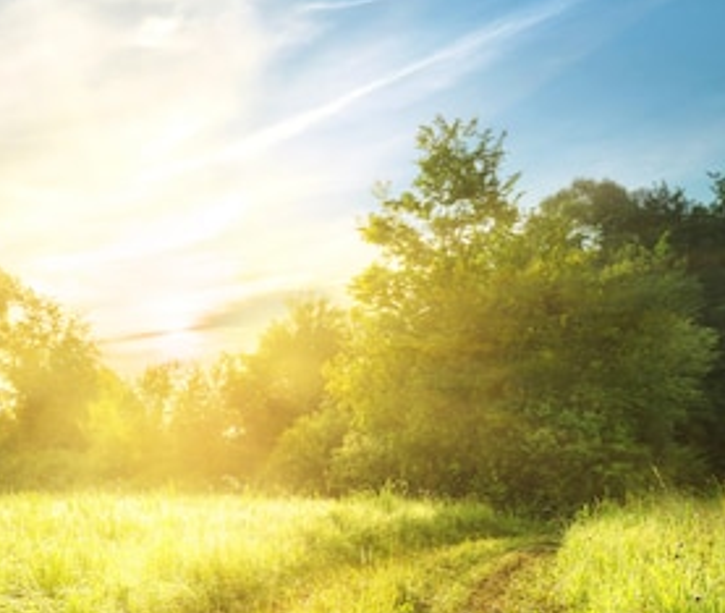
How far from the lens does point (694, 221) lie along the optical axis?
37364mm

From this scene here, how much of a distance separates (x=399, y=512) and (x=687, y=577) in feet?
27.7

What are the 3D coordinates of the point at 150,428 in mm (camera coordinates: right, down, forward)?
(-10898, 6292, 33804)

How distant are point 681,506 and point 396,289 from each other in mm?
11993

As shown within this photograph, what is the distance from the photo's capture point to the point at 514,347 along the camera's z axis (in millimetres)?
20846

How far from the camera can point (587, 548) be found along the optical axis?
887cm

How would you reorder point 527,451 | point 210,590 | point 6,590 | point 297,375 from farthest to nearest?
1. point 297,375
2. point 527,451
3. point 210,590
4. point 6,590

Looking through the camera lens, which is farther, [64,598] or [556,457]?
[556,457]

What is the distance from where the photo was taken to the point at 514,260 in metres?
21.3

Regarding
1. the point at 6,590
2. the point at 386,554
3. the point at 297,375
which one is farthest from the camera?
the point at 297,375

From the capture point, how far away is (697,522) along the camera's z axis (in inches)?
335

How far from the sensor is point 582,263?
22.3m

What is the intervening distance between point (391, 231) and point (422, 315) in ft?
9.83

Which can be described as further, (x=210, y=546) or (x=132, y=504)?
(x=132, y=504)

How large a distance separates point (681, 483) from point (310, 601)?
21.0m

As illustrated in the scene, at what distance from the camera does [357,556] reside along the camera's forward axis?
9.83m

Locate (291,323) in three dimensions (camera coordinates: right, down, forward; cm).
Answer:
(-419, 115, 3850)

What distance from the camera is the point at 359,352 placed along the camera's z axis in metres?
22.5

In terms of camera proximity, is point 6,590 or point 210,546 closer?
point 6,590

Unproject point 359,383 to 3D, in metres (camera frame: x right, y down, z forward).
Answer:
(-0.27, 2.53, 21.91)

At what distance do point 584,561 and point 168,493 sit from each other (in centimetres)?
909

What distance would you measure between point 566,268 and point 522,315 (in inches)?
83.6

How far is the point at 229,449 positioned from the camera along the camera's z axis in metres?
34.5
